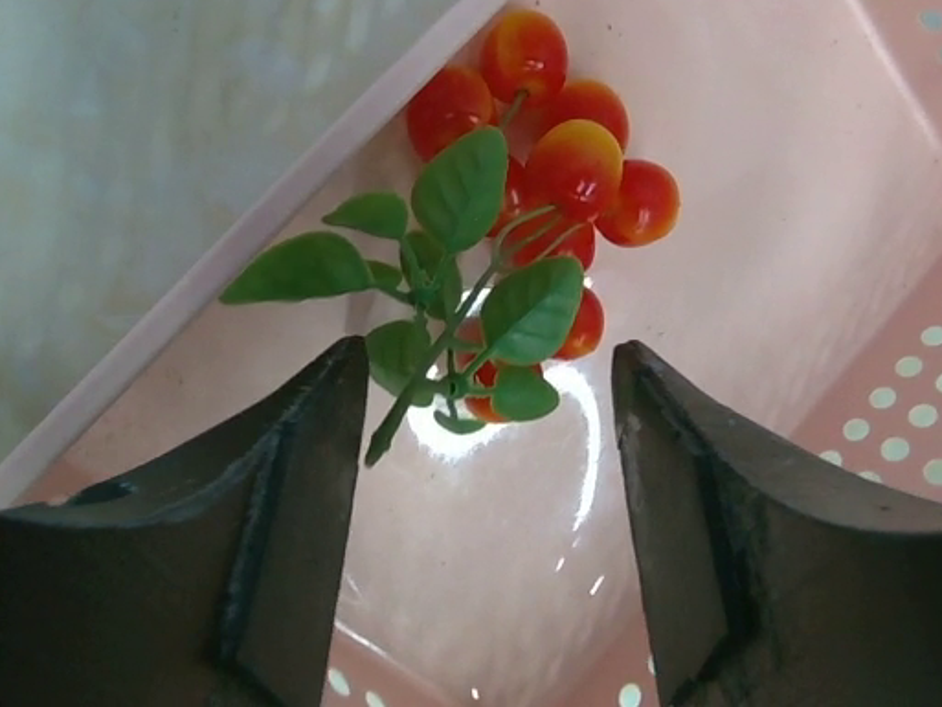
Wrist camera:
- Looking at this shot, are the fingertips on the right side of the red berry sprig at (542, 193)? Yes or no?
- no
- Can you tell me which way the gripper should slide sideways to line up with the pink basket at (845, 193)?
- right
